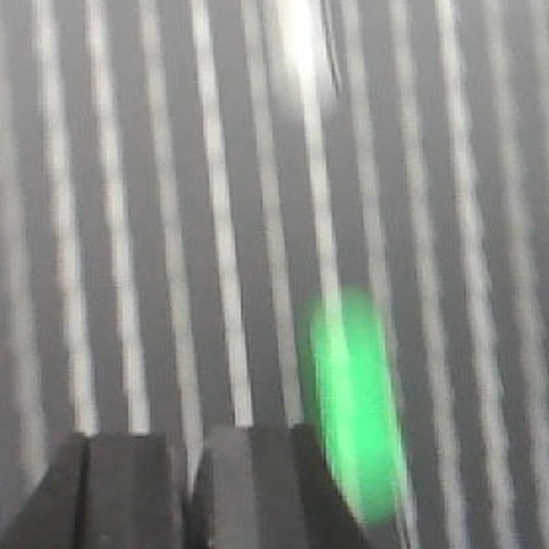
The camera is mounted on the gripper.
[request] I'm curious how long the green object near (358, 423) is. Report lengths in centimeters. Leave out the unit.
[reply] 7
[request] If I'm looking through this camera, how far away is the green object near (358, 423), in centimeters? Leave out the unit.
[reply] 30
